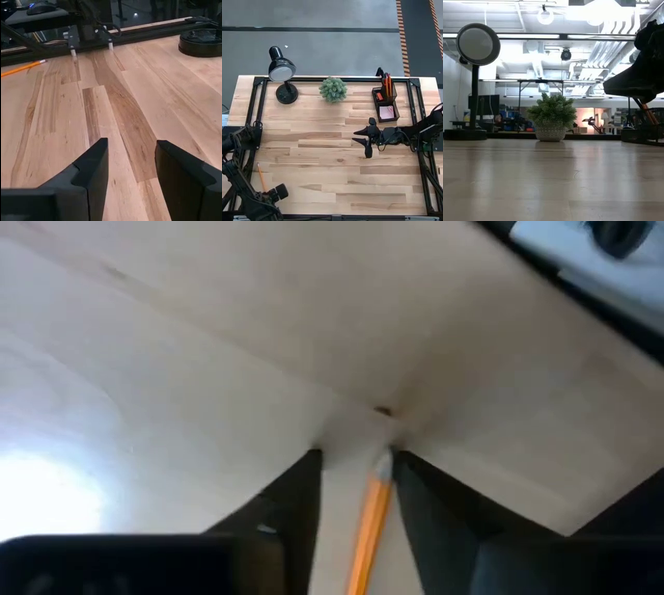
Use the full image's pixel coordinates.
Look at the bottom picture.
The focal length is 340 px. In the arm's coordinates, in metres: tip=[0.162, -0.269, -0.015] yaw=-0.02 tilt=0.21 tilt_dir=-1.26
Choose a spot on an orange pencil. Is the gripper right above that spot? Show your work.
Orange pencil: at (369, 531)
Spot straight below the gripper: (365, 469)
Offset right in the picture ≈ 0.003 m
Offset up in the picture ≈ -0.030 m
Picture right, in the arm's axes = (cos(yaw), sin(yaw)) = (cos(-0.02), sin(-0.02)) = (1.000, -0.020)
Picture up, in the arm's axes = (-sin(yaw), cos(yaw)) = (0.020, 1.000)
Move = offset right × picture right + offset up × picture up = 0.003 × (1.000, -0.020) + (-0.030) × (0.020, 1.000) = (0.002, -0.030) m
Target = tip + move = (0.162, -0.269) + (0.002, -0.030) = (0.164, -0.299) m
Distance to move = √(0.002² + (-0.030)²) = 0.030 m
Lined up (within 0.02 m)? 0.030 ≥ 0.02, so no
